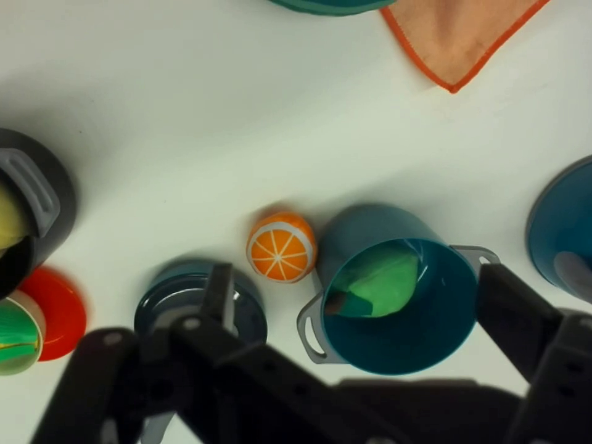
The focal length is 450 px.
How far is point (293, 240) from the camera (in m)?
0.336
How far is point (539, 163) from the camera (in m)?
0.369
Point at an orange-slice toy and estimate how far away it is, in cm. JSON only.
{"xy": [282, 245], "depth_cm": 33.7}
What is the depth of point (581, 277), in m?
0.335
